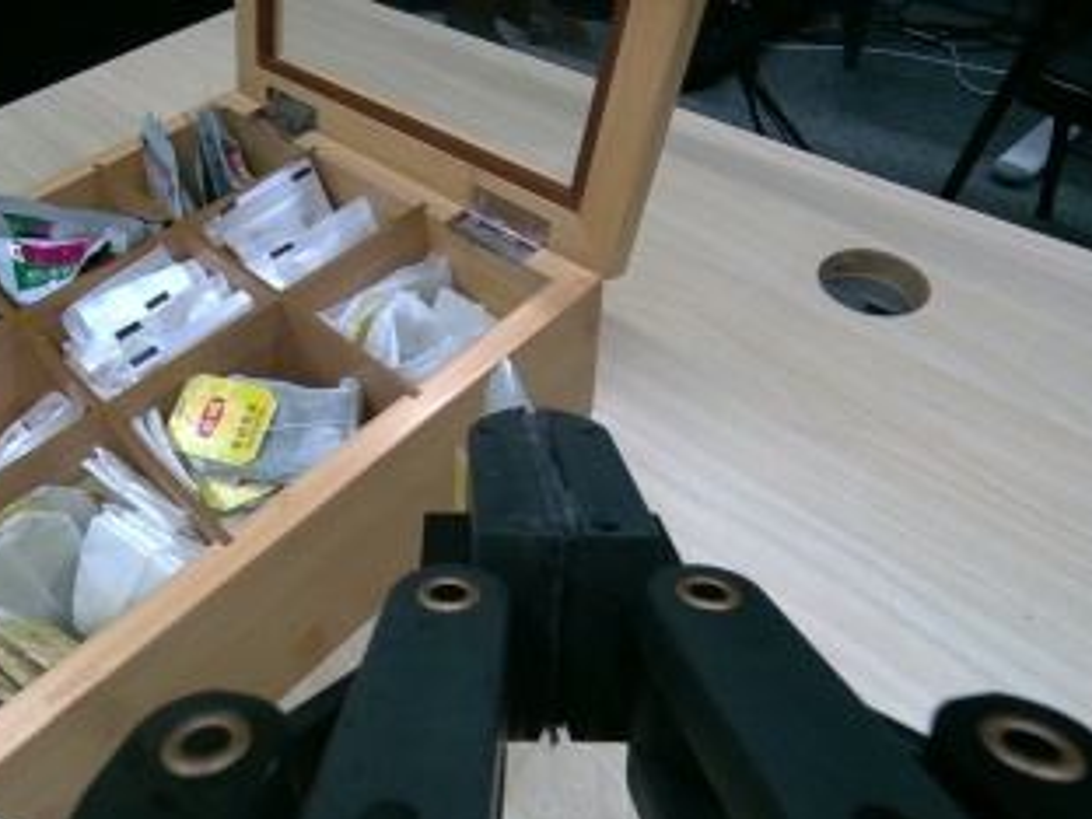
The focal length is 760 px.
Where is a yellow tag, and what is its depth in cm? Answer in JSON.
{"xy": [225, 411], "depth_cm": 24.9}
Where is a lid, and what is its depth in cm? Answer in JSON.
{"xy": [523, 131], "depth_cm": 27.9}
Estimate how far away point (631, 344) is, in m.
0.346
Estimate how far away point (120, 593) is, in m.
0.219
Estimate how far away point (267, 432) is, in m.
0.249
